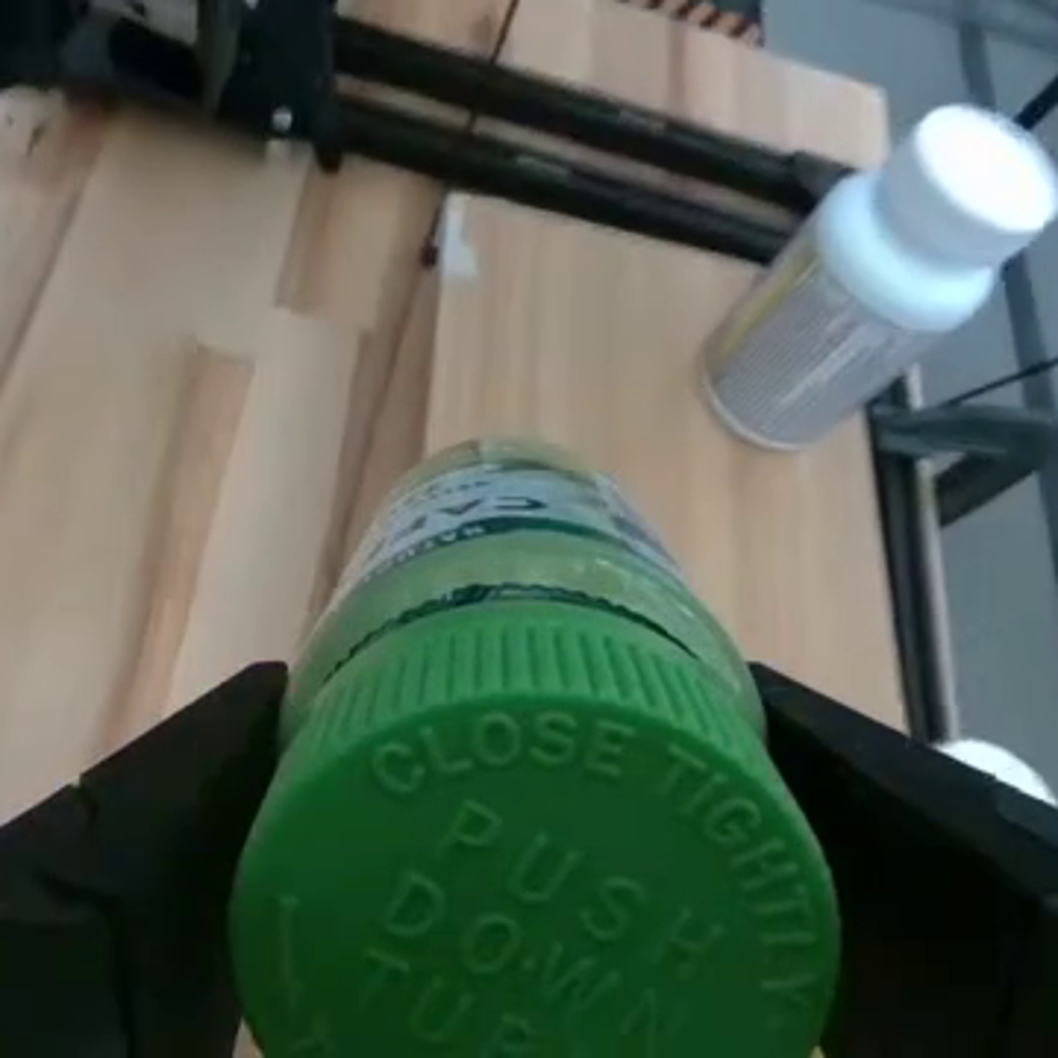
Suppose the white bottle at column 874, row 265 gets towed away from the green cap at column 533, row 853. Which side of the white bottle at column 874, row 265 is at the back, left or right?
left

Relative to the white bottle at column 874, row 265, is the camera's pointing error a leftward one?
yes

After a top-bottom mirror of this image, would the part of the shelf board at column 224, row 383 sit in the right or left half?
left

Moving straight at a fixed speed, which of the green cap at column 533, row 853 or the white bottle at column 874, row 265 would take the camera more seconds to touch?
the white bottle

